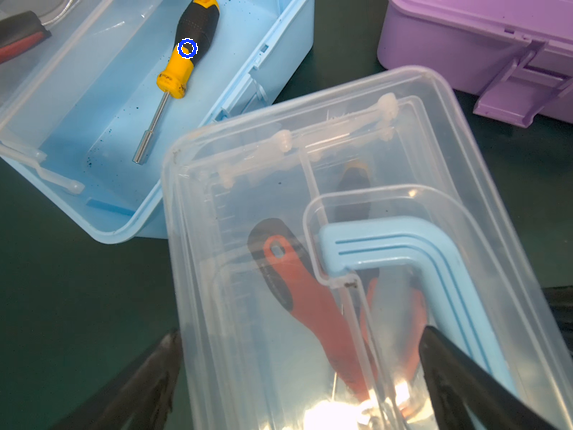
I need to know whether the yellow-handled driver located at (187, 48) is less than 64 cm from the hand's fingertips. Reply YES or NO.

YES

